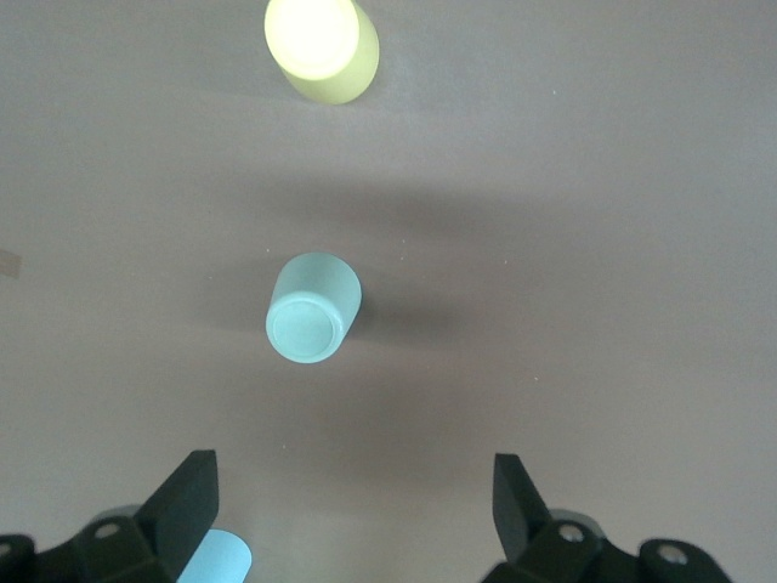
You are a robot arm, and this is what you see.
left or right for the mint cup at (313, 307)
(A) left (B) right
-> A
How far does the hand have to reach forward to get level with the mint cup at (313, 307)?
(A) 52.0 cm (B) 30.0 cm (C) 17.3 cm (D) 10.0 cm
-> C
